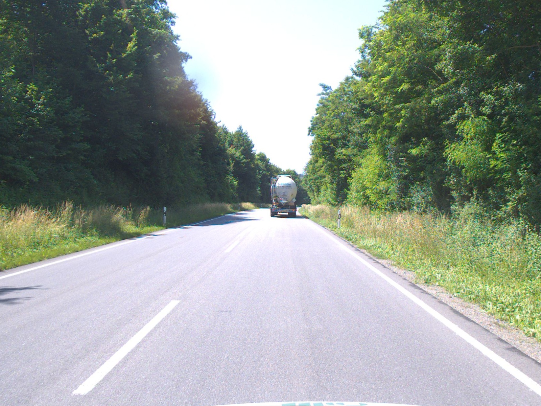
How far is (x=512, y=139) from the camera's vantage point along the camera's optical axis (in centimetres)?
1535

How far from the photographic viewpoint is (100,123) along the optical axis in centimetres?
3755

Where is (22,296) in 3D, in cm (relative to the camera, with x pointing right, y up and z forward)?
(-390, -140, 881)

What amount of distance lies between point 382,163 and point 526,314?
27.5 meters

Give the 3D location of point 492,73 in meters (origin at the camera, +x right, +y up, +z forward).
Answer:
(7.83, 4.35, 18.93)

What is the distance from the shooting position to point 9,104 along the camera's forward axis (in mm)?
25166

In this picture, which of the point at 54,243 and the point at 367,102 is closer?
the point at 54,243

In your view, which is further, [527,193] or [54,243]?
[54,243]

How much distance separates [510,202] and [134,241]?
12908 millimetres

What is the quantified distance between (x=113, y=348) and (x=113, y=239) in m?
14.9

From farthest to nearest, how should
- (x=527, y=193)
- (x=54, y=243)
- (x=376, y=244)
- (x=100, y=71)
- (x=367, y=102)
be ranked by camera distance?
(x=100, y=71) → (x=367, y=102) → (x=376, y=244) → (x=54, y=243) → (x=527, y=193)

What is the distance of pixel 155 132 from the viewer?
43.7m

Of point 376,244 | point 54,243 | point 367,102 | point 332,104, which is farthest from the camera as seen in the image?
point 332,104

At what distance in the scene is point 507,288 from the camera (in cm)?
921

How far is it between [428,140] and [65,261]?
18532mm

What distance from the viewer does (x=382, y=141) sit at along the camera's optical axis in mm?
37147

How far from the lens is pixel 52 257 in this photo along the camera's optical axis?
14629 millimetres

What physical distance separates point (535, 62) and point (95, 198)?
2526 centimetres

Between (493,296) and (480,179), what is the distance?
1322 cm

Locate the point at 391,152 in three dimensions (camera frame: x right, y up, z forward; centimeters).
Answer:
(749, 301, 3357)

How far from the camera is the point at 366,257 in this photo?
1492 cm

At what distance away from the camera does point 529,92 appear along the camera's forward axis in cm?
1531

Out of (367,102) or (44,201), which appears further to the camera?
(367,102)
